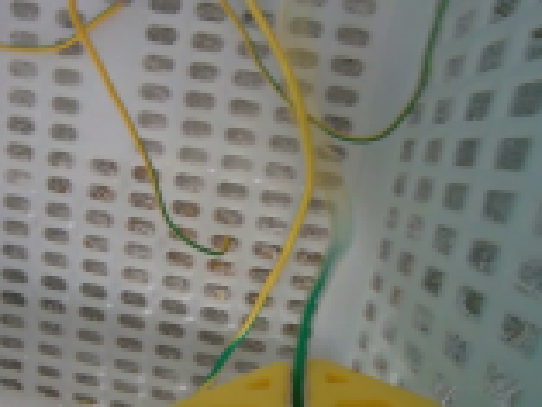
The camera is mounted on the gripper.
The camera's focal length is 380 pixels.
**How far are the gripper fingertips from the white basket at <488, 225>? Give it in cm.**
5.6 cm

